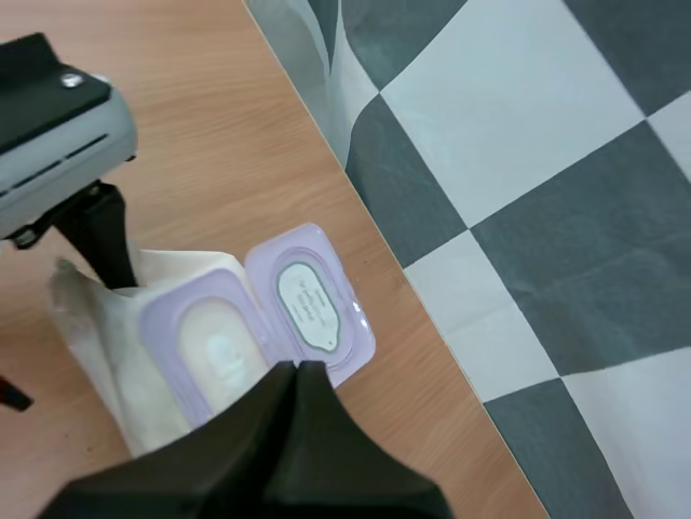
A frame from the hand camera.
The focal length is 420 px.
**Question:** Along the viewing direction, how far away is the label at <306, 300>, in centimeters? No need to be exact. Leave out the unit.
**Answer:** 30

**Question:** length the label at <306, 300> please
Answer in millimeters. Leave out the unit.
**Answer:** 68

